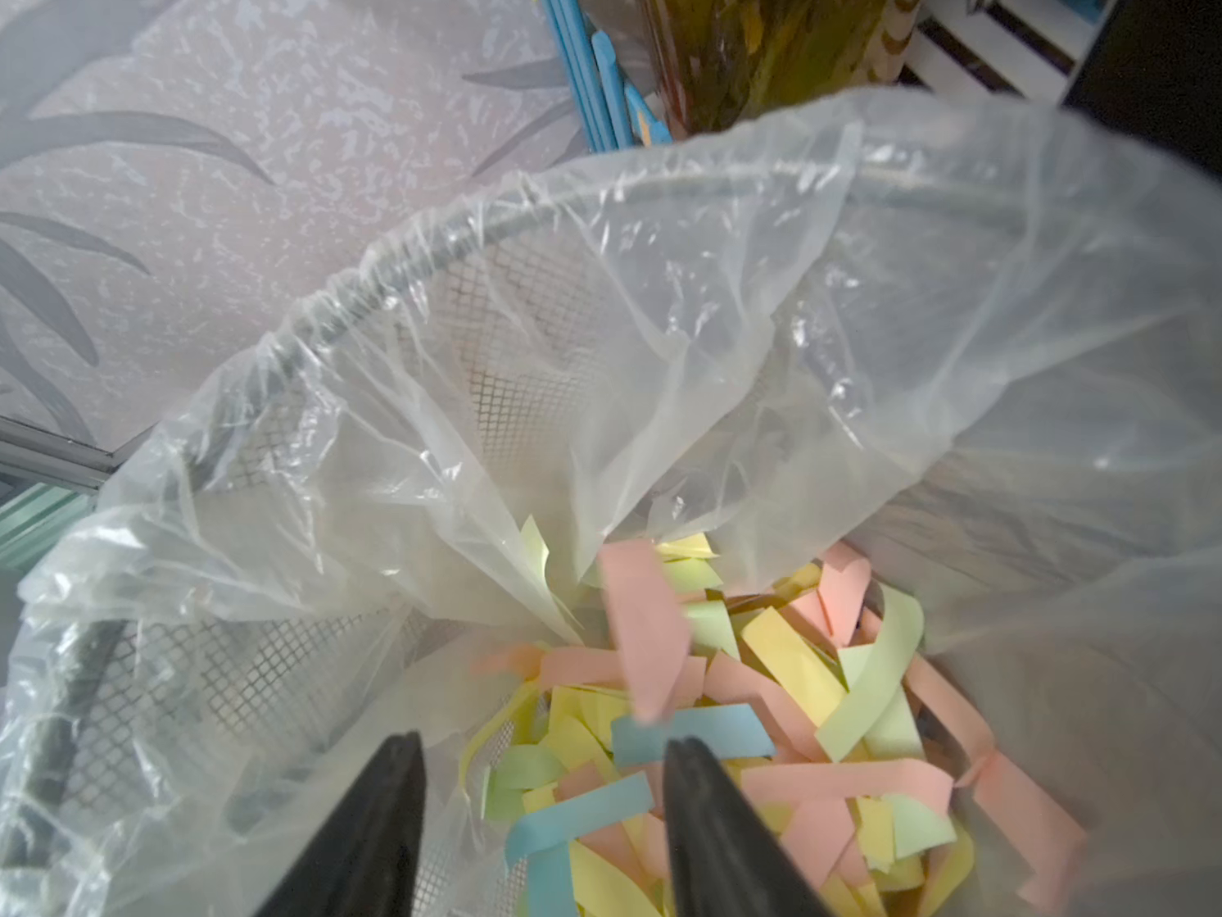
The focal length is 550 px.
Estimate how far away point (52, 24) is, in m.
0.303
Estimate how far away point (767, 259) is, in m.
0.102
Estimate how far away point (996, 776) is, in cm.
17.9
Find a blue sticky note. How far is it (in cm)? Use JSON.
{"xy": [729, 728], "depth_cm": 23.4}
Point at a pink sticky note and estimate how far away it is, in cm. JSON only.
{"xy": [1029, 816], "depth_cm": 15.7}
